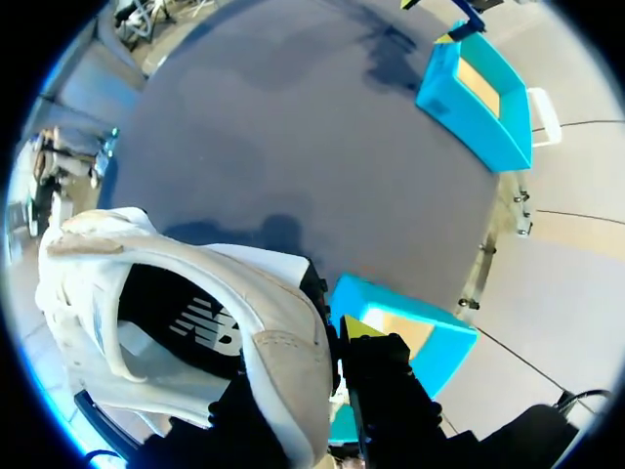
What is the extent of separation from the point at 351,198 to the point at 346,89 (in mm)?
232

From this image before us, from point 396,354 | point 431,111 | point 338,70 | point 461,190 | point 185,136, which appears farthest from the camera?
point 461,190

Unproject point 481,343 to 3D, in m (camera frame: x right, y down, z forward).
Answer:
(1.265, 0.839, 1.160)

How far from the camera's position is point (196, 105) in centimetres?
28.9

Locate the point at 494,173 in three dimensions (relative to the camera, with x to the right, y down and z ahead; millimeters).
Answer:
(482, -192, 420)

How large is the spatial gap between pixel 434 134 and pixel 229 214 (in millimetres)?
461

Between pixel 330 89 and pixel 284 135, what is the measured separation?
138 millimetres

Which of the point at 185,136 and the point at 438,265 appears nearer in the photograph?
the point at 185,136

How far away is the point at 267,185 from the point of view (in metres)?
0.341

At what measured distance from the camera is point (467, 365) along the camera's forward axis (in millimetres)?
1188

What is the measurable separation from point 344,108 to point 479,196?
400 mm

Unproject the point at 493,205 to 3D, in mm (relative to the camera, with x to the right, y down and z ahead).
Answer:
(471, -98, 433)

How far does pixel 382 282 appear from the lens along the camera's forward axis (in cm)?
40.4

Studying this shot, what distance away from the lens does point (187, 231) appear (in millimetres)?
327

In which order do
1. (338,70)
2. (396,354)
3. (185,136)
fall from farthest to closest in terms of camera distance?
(338,70), (185,136), (396,354)

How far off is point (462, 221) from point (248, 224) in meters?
0.472

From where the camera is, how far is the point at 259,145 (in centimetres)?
32.7

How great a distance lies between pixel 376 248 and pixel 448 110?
34.2 cm

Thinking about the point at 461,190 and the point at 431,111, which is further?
the point at 461,190

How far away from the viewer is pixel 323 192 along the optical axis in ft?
1.177

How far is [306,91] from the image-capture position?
323 mm

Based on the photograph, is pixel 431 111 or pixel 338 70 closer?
pixel 338 70

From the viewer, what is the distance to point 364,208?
37.5 centimetres
